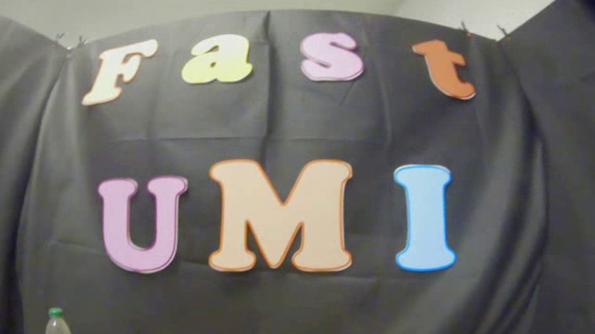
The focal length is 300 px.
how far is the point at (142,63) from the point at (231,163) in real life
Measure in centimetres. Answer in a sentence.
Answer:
My estimate is 57.9 centimeters.
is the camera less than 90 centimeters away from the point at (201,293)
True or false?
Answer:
true
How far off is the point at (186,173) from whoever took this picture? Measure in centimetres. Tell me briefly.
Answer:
Roughly 77.6 centimeters from the viewpoint.
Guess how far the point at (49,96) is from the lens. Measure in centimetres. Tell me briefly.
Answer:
Somewhere near 93.2 centimeters.
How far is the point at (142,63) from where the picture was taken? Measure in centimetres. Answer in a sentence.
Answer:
The camera is 93.5 centimeters from the point at (142,63).
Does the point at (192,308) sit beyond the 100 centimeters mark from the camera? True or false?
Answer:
false
